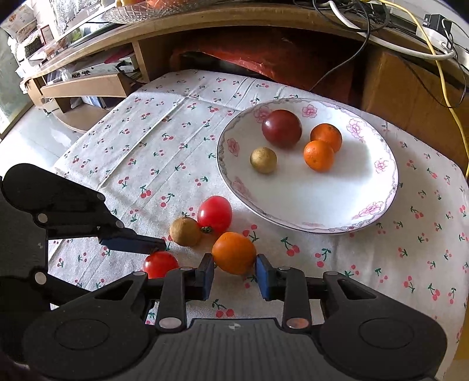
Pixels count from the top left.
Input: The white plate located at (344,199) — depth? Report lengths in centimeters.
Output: 18.7 centimeters
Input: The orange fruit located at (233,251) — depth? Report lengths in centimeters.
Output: 14.6 centimeters
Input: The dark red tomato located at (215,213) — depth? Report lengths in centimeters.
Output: 17.7 centimeters
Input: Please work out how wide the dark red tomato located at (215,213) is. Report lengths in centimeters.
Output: 2.8 centimeters
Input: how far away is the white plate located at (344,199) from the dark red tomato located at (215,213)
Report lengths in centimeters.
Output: 12.0 centimeters
